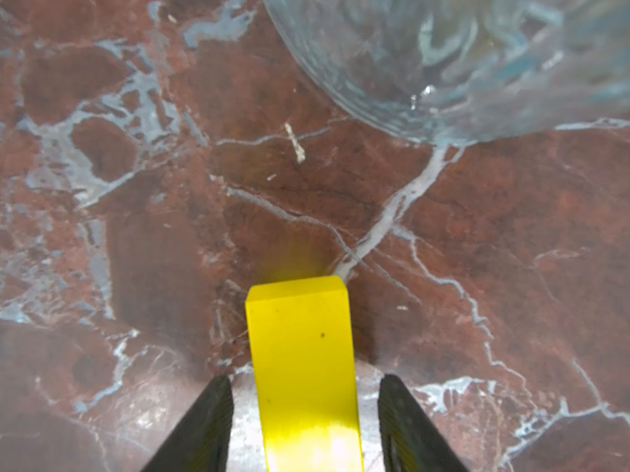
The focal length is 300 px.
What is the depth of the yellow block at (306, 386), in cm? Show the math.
Physical size ≈ 2.8 cm
Edge pixels: (257, 392), (355, 381)
Apparent size = √((355 − 257)² + (392 − 381)²) = 99 px
Distance from the camera = focal length × physical size / apparent size = 300 × 2.8 / 99 = 8.5 cm
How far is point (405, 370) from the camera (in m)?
0.107
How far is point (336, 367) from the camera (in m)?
0.087
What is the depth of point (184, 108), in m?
0.094
